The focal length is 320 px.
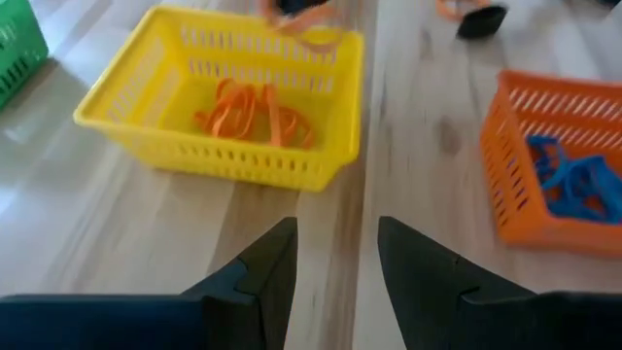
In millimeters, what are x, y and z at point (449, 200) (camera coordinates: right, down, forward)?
(95, 16, 218)

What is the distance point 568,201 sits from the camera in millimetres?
200

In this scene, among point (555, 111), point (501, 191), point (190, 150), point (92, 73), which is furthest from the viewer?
point (92, 73)

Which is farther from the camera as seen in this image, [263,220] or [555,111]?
[555,111]

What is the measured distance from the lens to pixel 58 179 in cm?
20.8

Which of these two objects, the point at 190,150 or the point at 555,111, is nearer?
the point at 190,150

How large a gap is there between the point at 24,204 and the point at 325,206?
19.0 centimetres

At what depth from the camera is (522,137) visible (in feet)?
0.581

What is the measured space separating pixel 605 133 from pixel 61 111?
1.354 feet

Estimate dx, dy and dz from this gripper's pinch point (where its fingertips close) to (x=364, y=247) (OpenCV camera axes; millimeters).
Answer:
(22, 25, 87)

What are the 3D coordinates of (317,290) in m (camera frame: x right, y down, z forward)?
(0.002, 0.065, 0.181)

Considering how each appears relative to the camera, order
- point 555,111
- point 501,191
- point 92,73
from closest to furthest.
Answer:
point 501,191 < point 555,111 < point 92,73

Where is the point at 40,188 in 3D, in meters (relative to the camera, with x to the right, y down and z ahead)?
(-0.178, 0.007, 0.203)

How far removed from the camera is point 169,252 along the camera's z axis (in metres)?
0.187

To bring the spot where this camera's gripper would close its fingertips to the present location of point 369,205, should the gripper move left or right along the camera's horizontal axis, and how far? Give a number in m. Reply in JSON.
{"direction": "right", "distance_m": 0.028}

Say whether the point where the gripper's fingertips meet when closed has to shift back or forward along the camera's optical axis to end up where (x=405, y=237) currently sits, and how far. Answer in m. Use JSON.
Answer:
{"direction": "back", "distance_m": 0.023}

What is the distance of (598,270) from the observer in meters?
0.198

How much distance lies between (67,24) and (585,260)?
18.12 inches

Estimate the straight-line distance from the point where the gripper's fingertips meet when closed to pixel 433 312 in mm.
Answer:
45

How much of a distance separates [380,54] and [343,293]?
0.727 feet

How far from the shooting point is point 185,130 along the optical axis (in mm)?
231

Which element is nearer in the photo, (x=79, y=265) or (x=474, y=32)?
(x=79, y=265)

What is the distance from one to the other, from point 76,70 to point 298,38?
0.633 ft

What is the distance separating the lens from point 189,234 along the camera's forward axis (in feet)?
0.635

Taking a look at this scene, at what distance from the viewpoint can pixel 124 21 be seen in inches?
11.81

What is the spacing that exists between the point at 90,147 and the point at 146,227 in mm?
81

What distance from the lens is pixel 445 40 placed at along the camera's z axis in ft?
1.041
